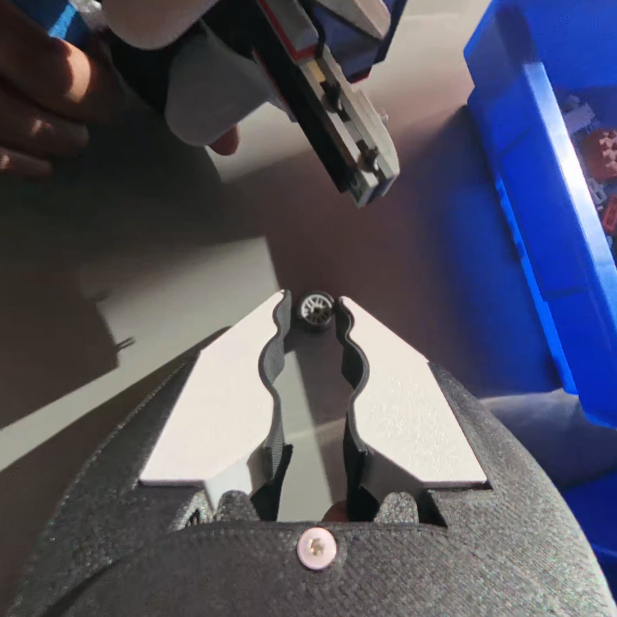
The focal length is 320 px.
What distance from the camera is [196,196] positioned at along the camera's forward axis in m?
0.167

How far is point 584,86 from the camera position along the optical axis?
0.219m

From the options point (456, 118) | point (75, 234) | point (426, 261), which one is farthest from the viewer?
point (456, 118)

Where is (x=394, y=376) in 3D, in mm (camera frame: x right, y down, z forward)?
(24, 19, 89)

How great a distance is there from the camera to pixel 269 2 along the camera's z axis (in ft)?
0.362

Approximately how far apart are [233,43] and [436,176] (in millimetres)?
123

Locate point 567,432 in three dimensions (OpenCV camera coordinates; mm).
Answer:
(149, 71, 175)

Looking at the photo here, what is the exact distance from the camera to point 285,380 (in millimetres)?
157

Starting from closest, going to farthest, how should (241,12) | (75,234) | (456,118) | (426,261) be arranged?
1. (241,12)
2. (75,234)
3. (426,261)
4. (456,118)

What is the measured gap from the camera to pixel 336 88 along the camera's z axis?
11.0 centimetres

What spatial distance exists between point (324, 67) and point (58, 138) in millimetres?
103

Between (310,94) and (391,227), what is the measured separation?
0.086 meters

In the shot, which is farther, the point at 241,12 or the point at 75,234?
the point at 75,234

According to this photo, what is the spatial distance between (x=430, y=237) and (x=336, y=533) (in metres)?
0.168

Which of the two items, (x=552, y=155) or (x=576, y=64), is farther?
(x=576, y=64)

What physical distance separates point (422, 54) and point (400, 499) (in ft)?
0.818

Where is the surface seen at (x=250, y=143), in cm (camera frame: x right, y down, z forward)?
(-3.0, -8.7, 17.7)

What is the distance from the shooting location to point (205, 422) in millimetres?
75

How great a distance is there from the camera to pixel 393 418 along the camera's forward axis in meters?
0.075

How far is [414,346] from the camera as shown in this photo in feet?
0.561

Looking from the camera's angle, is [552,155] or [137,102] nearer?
[552,155]

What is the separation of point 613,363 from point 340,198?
14.9 cm

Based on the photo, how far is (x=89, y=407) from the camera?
141 mm
